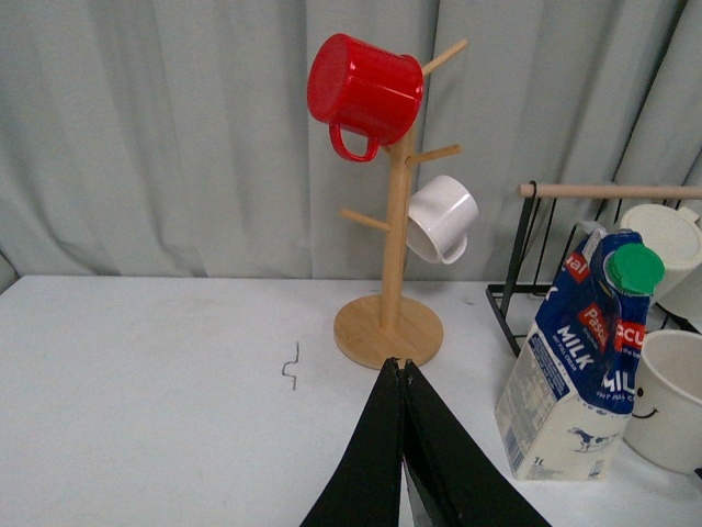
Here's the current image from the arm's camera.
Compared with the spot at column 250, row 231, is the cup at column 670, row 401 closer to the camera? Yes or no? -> yes
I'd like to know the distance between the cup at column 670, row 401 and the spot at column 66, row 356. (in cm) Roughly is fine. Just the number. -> 58
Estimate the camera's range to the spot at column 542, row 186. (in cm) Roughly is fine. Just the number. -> 44
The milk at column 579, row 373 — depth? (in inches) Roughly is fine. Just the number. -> 12
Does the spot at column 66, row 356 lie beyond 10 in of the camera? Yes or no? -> yes
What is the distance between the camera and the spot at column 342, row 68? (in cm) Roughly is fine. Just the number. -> 32
